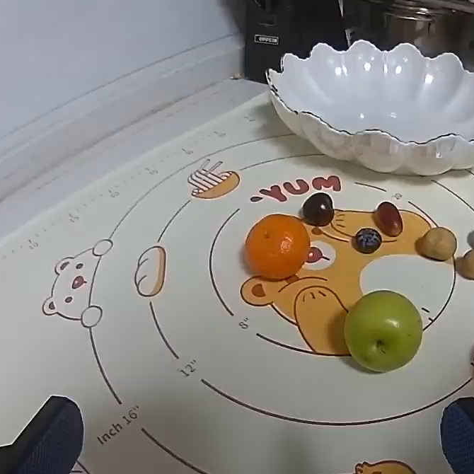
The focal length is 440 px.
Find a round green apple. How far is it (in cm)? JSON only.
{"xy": [382, 324], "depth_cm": 24.3}
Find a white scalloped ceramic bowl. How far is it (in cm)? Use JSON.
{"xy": [398, 110], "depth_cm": 50.3}
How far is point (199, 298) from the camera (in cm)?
32.0
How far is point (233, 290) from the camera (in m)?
0.32
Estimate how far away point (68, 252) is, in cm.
36.9
